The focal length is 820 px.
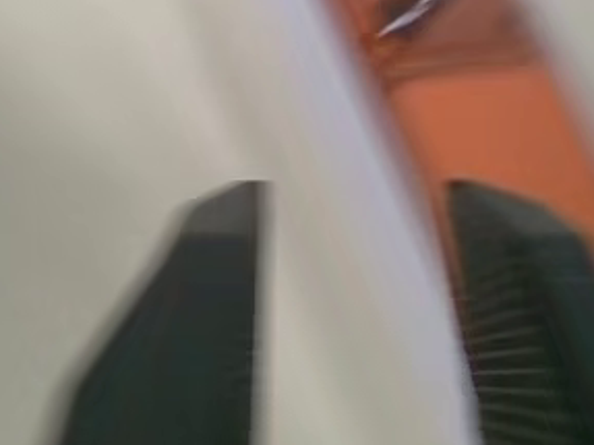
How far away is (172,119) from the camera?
178mm

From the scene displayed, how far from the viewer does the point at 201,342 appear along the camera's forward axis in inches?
2.81

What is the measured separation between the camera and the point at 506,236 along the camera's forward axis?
0.08 meters

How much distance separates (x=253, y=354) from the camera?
0.07 meters

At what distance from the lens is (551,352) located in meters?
0.07

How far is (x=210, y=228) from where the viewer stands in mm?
82

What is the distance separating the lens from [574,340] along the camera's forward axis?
2.72 inches

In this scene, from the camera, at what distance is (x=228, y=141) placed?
0.18 meters

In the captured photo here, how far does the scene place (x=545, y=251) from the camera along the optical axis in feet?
0.25
